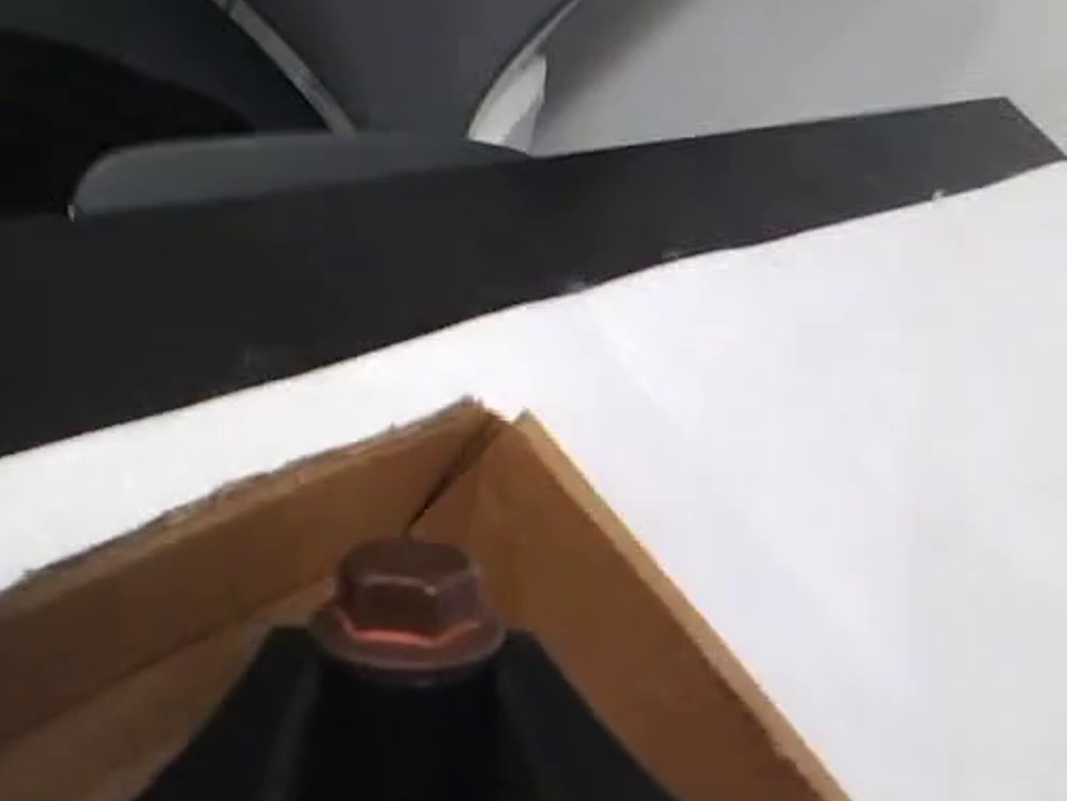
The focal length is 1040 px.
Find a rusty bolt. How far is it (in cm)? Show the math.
Position in the image: (406, 607)
Edges: (330, 604), (484, 604)
Span in the image = 484 - 330 = 154 px
Actual span: about 1.6 cm
Distance from the camera = focal length * actual span / span in the image = 1040 * 1.6 / 154 = 10.8 cm
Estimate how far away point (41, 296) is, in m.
0.227
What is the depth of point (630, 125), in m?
0.714
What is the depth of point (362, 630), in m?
0.104
